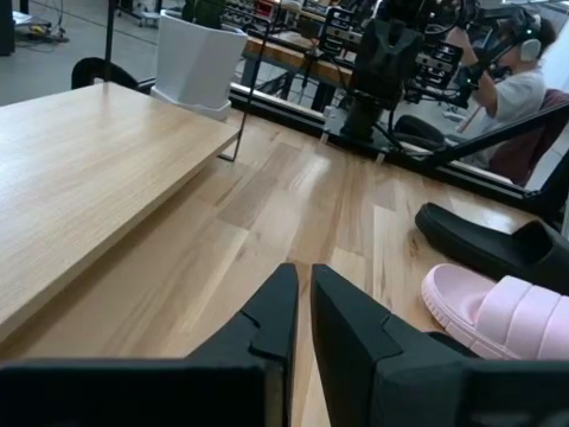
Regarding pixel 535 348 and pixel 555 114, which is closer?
pixel 535 348

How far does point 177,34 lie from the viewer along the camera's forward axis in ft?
1.775

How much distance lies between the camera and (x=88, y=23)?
4546 mm

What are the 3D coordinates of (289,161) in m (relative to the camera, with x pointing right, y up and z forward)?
(0.008, 0.078, 0.585)

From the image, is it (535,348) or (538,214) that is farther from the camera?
(538,214)

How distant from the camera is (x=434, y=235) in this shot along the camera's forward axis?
470 millimetres

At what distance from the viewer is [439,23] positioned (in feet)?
1.961

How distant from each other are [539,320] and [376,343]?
30.9cm

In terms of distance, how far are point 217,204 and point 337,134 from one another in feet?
1.159

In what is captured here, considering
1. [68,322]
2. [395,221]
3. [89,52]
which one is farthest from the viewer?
[89,52]

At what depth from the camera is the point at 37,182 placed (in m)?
0.293

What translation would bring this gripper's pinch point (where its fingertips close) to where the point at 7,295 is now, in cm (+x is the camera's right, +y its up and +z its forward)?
(-15.8, -2.5, 9.3)

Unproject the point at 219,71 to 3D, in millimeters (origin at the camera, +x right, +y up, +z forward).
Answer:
(-98, 213, 577)

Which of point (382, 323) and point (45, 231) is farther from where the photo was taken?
point (45, 231)

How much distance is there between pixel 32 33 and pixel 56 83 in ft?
4.003

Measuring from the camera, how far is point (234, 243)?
0.371 metres

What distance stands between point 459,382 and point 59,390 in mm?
38

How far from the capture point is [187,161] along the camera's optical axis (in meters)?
0.390

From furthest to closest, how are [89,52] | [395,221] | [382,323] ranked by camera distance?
1. [89,52]
2. [395,221]
3. [382,323]

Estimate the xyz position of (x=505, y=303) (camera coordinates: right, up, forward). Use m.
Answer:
(0.183, -0.074, 0.320)

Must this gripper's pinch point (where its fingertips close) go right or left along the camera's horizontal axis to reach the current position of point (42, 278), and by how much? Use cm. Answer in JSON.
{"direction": "left", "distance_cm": 14.9}

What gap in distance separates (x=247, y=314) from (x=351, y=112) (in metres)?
0.686

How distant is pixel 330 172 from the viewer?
59.7cm

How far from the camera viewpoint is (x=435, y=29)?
0.602 m

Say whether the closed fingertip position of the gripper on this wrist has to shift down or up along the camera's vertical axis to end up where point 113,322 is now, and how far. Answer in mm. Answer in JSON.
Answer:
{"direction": "down", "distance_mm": 55}

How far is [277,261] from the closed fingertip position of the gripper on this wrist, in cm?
25.9

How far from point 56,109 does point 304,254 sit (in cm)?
30.6
